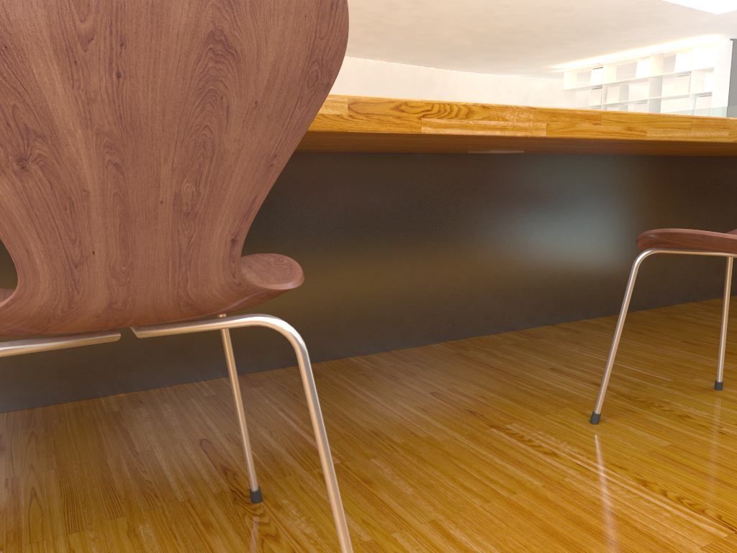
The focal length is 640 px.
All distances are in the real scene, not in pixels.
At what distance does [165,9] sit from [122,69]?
6 cm

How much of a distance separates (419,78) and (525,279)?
395 inches

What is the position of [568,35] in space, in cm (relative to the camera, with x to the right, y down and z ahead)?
(280, -336, 891)

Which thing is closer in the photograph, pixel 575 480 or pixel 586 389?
pixel 575 480

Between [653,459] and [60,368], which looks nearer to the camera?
[653,459]

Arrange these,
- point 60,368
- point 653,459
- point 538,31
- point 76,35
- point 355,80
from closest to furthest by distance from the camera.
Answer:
1. point 76,35
2. point 653,459
3. point 60,368
4. point 538,31
5. point 355,80

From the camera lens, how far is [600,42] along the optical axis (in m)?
9.16

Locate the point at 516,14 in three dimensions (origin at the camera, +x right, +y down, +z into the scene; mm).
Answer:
(1868, -3314, 8062)

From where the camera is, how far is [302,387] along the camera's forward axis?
1516 mm

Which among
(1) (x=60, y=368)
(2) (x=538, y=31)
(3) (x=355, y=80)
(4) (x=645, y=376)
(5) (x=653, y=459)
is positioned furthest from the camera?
(3) (x=355, y=80)

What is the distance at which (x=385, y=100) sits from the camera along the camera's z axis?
892 mm

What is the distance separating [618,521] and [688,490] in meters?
0.17

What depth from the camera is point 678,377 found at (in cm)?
157

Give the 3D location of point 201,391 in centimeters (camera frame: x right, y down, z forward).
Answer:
(-39, 27, 149)

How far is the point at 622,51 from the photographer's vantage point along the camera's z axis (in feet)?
32.4

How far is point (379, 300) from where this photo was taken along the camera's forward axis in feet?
5.85

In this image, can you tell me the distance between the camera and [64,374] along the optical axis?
1.42 metres

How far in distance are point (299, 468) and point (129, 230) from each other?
0.68 metres

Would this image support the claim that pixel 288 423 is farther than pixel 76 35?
Yes

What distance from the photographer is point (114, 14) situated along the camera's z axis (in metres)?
0.48

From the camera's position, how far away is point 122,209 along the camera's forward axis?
1.72 feet

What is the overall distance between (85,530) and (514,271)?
145cm

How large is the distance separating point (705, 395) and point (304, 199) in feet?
3.46
